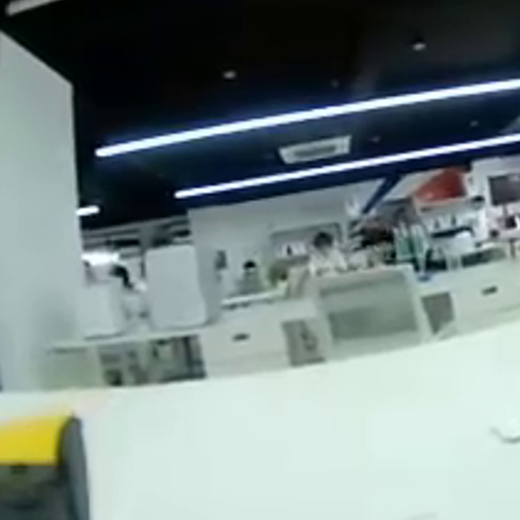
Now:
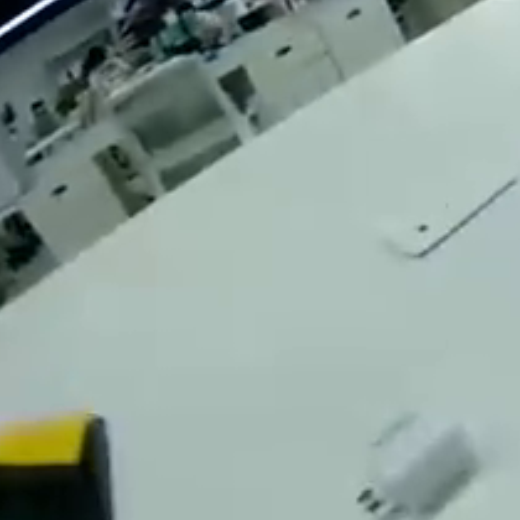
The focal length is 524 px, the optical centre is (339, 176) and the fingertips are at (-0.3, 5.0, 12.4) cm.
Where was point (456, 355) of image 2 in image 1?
[501, 504]
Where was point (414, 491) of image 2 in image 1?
out of view
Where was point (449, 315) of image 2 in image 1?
[511, 480]
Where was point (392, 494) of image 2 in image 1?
out of view
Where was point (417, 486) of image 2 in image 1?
out of view
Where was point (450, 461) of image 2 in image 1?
out of view
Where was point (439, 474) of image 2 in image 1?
out of view
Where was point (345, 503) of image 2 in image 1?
out of view
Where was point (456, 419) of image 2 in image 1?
out of view
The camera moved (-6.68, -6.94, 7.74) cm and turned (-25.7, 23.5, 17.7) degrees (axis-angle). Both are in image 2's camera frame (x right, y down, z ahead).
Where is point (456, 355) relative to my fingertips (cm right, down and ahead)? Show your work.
Match in image 1: (501, 504)
Lens distortion: too large to triangulate
Estimated depth ≈ 33.0 cm
Right of the camera ≈ 7.9 cm
Down from the camera ≈ 12.0 cm
Offset = (right, down, depth) − fingertips = (7.9, 12.0, 33.0) − (-0.3, 5.0, 12.4) = (8.2, 7.0, 20.6) cm
Between the fingers? no
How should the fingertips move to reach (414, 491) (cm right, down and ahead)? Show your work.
Match in image 1: out of view, so can't triangulate
Estimated depth ≈ 23.5 cm
Right of the camera ≈ 3.9 cm
Down from the camera ≈ 16.4 cm
Offset = (right, down, depth) − fingertips = (3.9, 16.4, 23.5) − (-0.3, 5.0, 12.4) = (4.2, 11.4, 11.1) cm
Between the fingers? no
